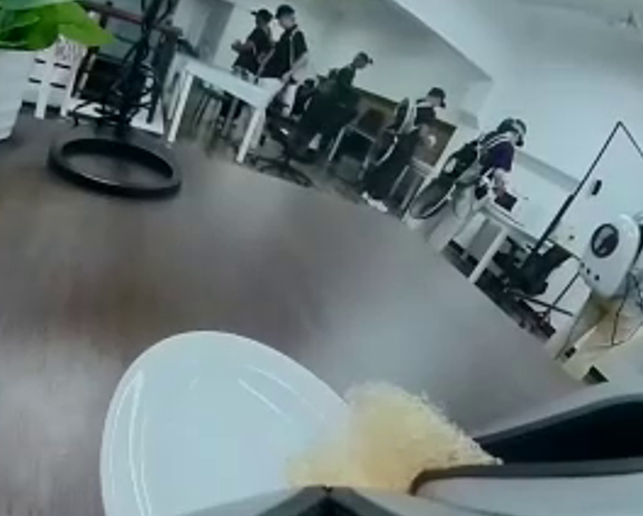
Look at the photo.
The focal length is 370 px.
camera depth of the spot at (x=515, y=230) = 3050 mm
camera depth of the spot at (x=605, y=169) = 2010 mm
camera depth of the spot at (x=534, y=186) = 3674 mm
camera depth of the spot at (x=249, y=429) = 149 mm
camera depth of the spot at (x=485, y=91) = 4308 mm
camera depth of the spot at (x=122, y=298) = 205 mm
